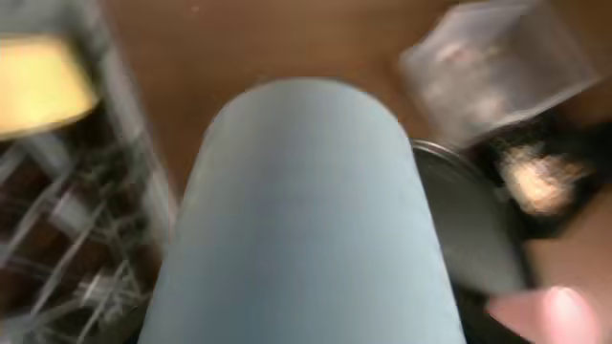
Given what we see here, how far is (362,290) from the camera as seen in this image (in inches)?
2.01

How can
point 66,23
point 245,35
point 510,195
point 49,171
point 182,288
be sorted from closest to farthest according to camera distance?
point 182,288 → point 66,23 → point 49,171 → point 245,35 → point 510,195

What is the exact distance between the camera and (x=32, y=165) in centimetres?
25.9

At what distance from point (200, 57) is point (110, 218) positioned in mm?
213

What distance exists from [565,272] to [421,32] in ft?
1.653

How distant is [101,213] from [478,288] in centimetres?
46.2

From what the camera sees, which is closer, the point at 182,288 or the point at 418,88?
the point at 182,288

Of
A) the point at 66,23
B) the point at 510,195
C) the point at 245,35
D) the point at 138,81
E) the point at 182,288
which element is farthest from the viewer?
the point at 510,195

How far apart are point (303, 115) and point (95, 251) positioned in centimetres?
26.1

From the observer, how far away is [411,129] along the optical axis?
49.3 cm

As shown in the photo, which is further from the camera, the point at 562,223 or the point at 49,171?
the point at 562,223

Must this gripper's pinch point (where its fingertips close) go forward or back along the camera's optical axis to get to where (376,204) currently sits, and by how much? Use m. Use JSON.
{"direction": "back", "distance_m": 0.030}

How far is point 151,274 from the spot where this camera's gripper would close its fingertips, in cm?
22.5

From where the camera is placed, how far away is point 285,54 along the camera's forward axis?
43.5 cm

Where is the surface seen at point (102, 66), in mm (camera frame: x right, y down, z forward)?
(-148, -77, 222)

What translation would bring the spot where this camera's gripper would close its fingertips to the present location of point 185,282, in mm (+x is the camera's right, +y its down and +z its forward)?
(-22, -13, -38)

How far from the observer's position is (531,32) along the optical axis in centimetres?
62.4

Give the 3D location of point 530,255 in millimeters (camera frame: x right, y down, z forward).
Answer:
(359, 133, 494)

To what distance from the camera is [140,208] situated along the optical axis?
27.5 cm

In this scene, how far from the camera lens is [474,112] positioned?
450mm

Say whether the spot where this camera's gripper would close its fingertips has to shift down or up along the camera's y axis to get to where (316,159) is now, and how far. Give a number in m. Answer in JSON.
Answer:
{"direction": "up", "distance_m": 0.037}

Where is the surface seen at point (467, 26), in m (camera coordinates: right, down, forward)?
(0.272, -0.250, 0.524)

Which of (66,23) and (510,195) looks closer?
(66,23)

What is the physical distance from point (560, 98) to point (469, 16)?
0.211 m

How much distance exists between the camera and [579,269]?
0.542 m

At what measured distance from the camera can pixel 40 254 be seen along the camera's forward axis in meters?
0.241
